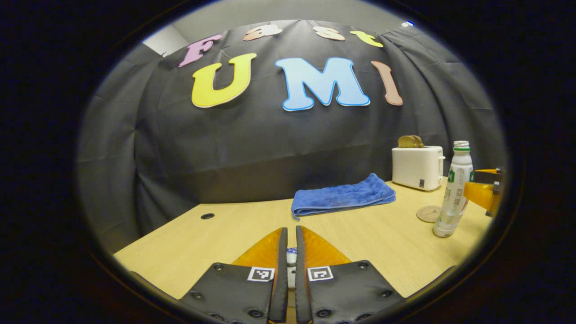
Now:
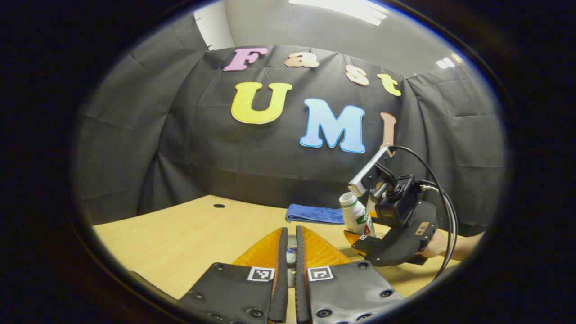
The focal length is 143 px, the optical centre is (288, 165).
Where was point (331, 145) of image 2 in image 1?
[325, 101]
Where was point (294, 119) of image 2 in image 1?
[268, 85]
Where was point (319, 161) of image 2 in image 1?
[317, 125]
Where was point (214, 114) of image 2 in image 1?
[175, 111]
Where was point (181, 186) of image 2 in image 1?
[169, 202]
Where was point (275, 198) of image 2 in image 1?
[276, 187]
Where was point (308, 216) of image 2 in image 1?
[322, 204]
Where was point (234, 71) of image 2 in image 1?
[190, 64]
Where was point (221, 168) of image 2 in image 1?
[199, 168]
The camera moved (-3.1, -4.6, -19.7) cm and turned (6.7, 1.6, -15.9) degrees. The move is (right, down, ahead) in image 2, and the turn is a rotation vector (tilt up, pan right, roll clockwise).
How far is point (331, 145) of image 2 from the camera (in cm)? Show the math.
Same point in image 1: (325, 101)
Lens distortion: too large to triangulate
Estimated depth ≈ 73.6 cm
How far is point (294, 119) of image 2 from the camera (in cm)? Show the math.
Same point in image 1: (268, 85)
Lens distortion: too large to triangulate
Estimated depth ≈ 74.7 cm
